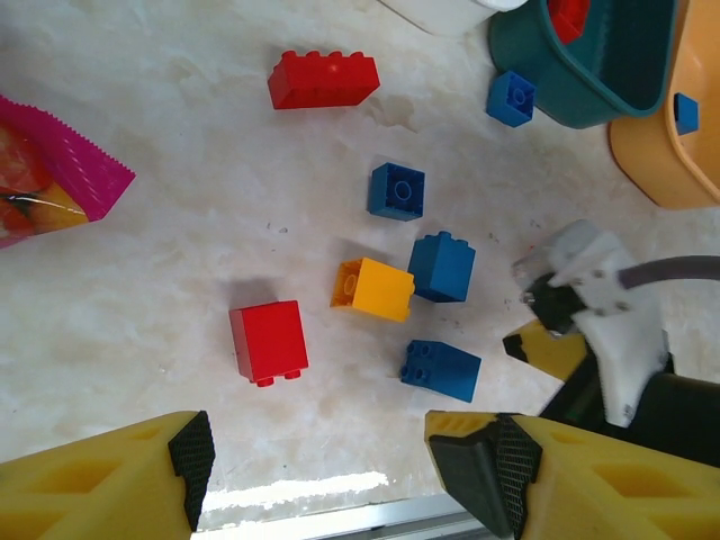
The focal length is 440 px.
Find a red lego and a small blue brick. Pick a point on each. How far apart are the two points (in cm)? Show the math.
Red lego: pixel (306, 81), depth ≈ 26.1 cm
Small blue brick: pixel (435, 366), depth ≈ 28.6 cm
Difference across the image ≈ 19.1 cm
Depth difference = 28.6 - 26.1 = 2.5 cm
Straight-line distance = sqrt(difference across the image^2 + depth difference^2) = sqrt(19.1^2 + 2.5^2) = 19.3 cm
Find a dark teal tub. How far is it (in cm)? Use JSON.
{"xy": [636, 30], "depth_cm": 42.9}
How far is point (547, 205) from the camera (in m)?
0.398
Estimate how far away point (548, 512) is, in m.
0.072
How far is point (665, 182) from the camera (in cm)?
43.4
